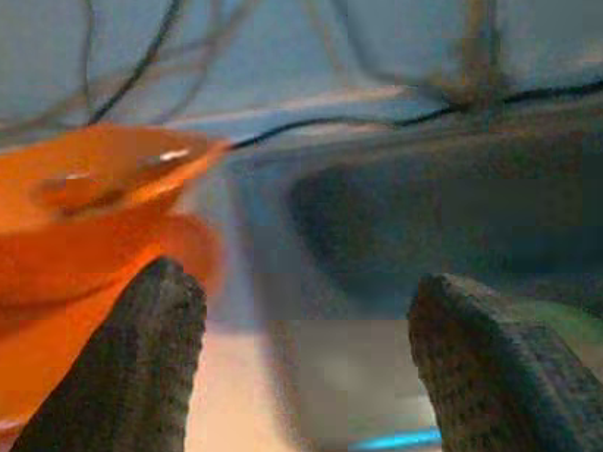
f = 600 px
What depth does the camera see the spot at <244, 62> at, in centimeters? 58.7 centimeters.
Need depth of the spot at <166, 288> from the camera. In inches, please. 3.5 inches.
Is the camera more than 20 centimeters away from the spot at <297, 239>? Yes.
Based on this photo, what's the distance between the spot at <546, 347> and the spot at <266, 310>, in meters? 0.205 meters.
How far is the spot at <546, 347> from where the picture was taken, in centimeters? 7.4 centimeters.
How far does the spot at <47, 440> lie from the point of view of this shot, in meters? 0.061 meters.
